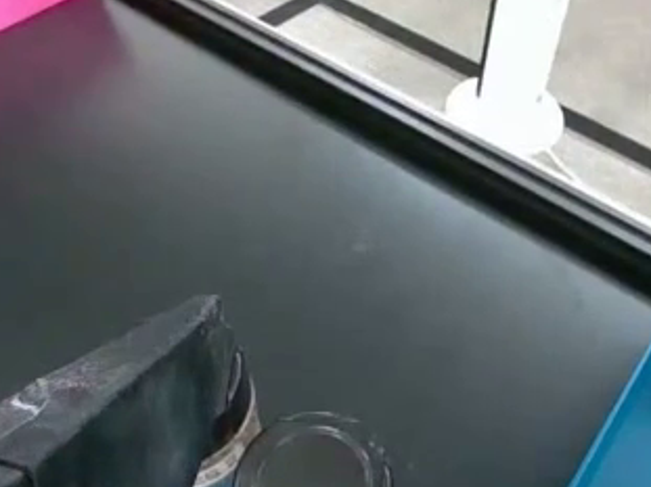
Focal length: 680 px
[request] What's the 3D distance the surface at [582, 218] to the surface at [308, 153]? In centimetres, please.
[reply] 17cm.
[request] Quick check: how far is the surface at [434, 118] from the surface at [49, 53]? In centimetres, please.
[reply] 27cm.
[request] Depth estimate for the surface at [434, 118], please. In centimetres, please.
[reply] 41cm.
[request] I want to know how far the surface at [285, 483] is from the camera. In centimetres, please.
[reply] 19cm.
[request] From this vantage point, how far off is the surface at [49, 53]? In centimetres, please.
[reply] 49cm.
